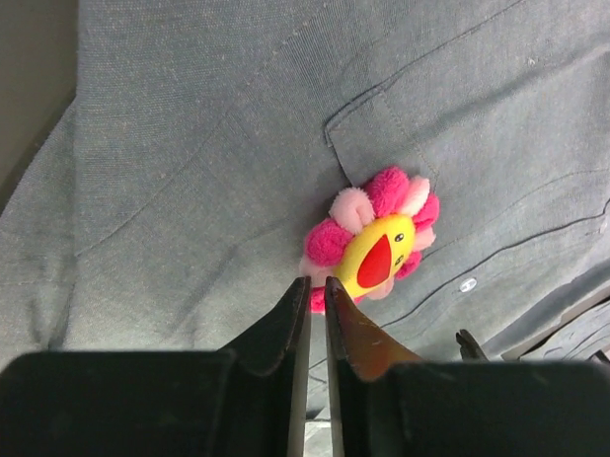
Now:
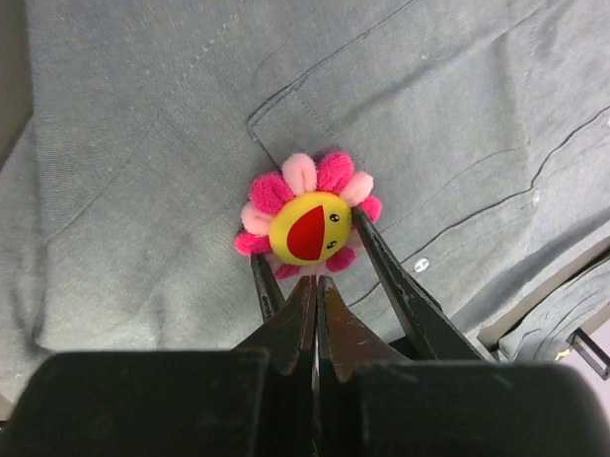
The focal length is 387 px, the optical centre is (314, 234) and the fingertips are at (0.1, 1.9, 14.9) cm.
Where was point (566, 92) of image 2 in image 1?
out of view
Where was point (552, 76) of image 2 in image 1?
out of view
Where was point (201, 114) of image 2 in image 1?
[276, 112]
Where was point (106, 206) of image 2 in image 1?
[152, 219]
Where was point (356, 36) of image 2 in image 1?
[464, 30]
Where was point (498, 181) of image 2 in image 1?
[569, 203]
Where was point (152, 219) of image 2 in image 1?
[201, 232]
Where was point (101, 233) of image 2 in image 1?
[143, 249]
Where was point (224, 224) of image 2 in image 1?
[277, 239]
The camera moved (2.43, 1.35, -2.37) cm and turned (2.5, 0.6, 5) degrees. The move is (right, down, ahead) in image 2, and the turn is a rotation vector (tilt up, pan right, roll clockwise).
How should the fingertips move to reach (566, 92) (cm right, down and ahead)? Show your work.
Same point in image 1: out of view, so can't triangulate
Depth ≈ 22.8 cm
Right of the camera ≈ 15.1 cm
Down from the camera ≈ -8.5 cm
From the fingertips = (right, down, depth) - fingertips = (15.1, -8.5, 22.8) - (0.1, 1.9, 14.9) = (15.0, -10.4, 7.9) cm
Between the fingers? no
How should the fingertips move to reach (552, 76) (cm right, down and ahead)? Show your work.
Same point in image 1: out of view, so can't triangulate
Depth ≈ 21.4 cm
Right of the camera ≈ 13.4 cm
Down from the camera ≈ -8.9 cm
From the fingertips = (right, down, depth) - fingertips = (13.4, -8.9, 21.4) - (0.1, 1.9, 14.9) = (13.3, -10.8, 6.5) cm
Between the fingers? no
